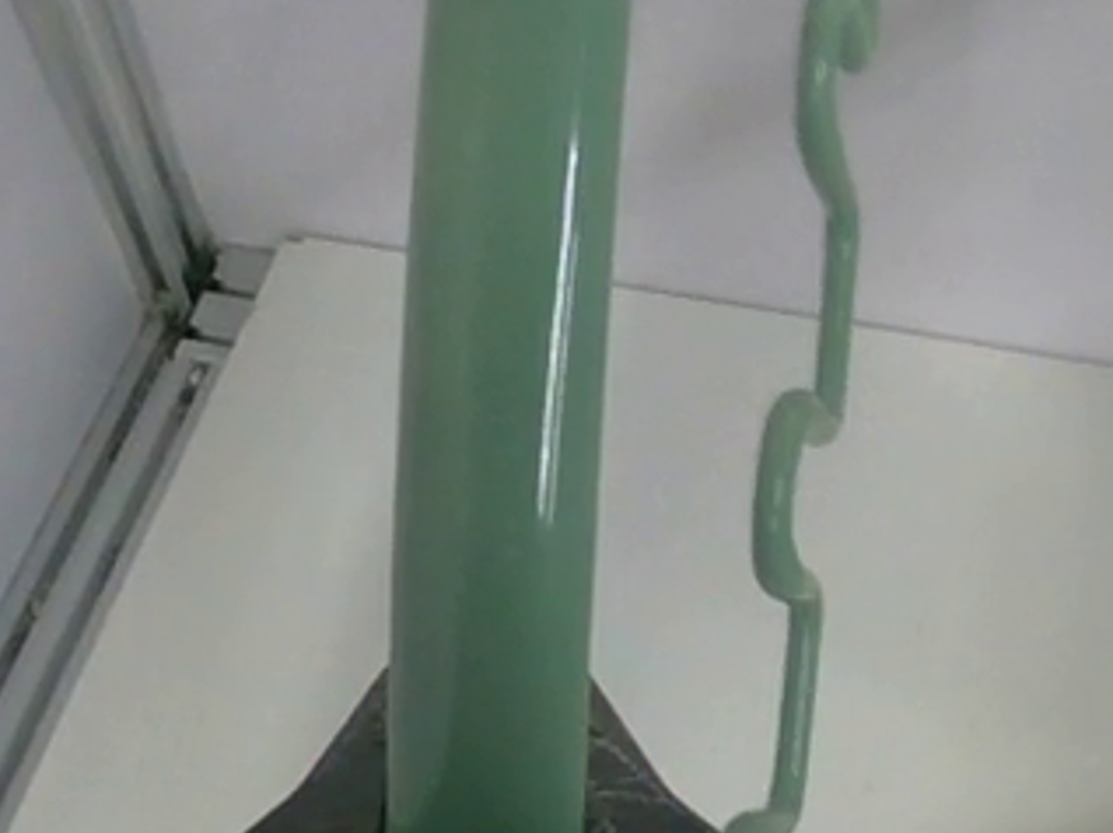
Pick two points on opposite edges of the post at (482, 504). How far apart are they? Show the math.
Actual span ≈ 1.1 cm
Opposite edges: (398, 500), (597, 510)
Span in pixels = √((597 − 398)² + (510 − 500)²) = 199 px
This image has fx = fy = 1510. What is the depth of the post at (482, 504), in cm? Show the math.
Distance = focal length × actual span / span in pixels = 1510 × 1.1 / 199 = 8.3 cm
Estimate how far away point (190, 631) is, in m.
0.613
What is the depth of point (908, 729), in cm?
56.2
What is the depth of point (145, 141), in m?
0.657
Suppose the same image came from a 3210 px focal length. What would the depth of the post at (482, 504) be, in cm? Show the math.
Distance = focal length × actual span / span in pixels = 3210 × 1.1 / 199 = 17.7 cm
